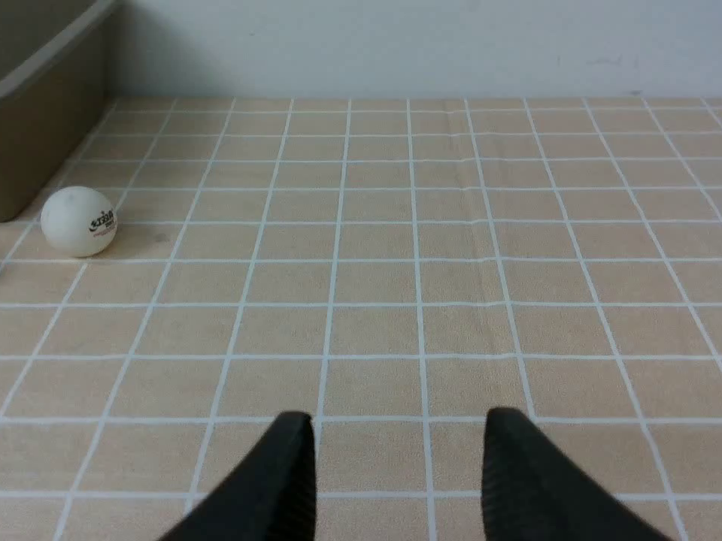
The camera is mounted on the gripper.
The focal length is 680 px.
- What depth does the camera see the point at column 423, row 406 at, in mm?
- 301 millimeters from the camera.
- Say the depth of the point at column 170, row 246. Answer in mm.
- About 405 millimeters from the camera.
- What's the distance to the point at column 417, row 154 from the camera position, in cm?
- Estimated at 49 centimeters.
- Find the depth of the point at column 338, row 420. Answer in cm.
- Approximately 30 centimeters.
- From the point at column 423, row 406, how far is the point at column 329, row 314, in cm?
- Roughly 8 centimeters in a straight line.
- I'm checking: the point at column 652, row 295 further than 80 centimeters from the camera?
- No
